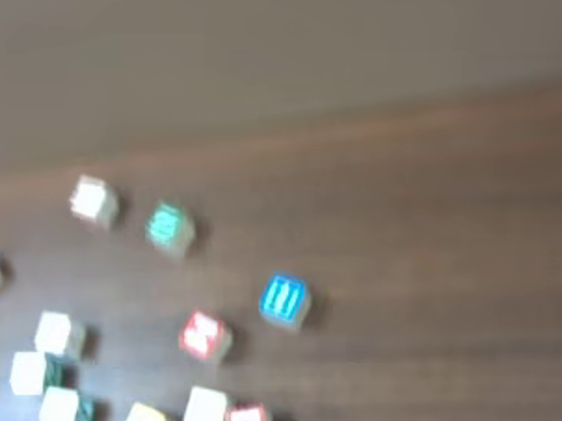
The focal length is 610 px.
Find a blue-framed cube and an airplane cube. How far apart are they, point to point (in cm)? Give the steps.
Blue-framed cube: pixel (287, 291), depth ≈ 48.3 cm
Airplane cube: pixel (209, 403), depth ≈ 47.0 cm
Gap in the image plane ≈ 10.6 cm
Depth gap = 48.3 - 47.0 = 1.3 cm
Total distance = sqrt(gap in the image plane^2 + depth gap^2) = sqrt(10.6^2 + 1.3^2) = 10.7 cm
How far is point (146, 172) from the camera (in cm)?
60.6
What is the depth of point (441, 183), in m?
0.511
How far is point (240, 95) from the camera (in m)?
0.546
